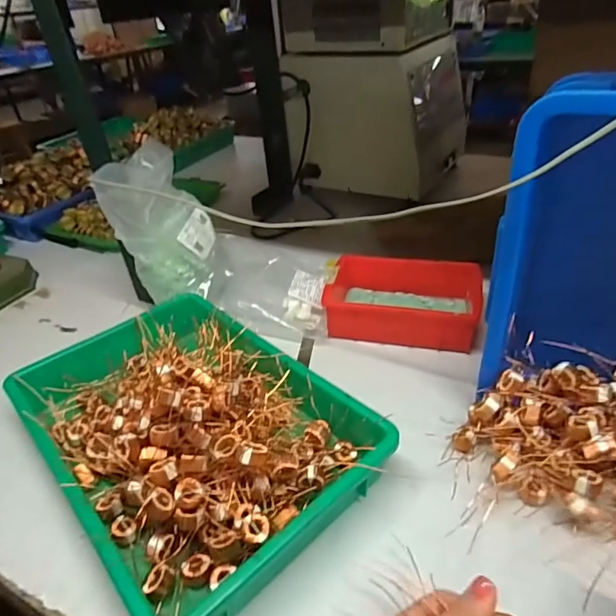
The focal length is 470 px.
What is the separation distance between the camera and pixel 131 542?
1.328 feet

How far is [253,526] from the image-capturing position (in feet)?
1.210

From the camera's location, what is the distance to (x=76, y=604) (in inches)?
14.99

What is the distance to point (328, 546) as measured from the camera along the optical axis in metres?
0.405

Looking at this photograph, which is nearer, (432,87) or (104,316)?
(104,316)

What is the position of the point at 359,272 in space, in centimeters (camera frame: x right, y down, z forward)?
(8.0, -5.6, 72.4)

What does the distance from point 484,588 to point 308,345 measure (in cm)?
38.4

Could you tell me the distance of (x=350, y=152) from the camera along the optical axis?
94.2 centimetres

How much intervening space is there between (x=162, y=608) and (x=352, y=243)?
30.55 inches

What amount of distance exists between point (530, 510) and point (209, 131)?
1.275 m

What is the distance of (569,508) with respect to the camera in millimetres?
386

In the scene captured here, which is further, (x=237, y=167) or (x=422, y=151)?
(x=237, y=167)

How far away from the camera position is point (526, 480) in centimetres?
42.2

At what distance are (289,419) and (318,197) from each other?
26.36 inches

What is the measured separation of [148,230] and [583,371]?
0.546 m

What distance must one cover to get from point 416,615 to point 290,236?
2.386 feet

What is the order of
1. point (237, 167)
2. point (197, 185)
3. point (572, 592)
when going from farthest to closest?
point (237, 167) → point (197, 185) → point (572, 592)

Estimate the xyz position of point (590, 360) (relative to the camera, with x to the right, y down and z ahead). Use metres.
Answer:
(0.283, 0.052, 0.468)

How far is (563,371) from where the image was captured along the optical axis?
424 mm

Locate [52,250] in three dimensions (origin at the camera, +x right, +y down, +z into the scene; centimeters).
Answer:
(-51.4, -11.6, 94.7)

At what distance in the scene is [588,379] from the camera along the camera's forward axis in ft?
1.422

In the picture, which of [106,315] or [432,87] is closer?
[106,315]

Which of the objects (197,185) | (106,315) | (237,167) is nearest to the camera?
(106,315)
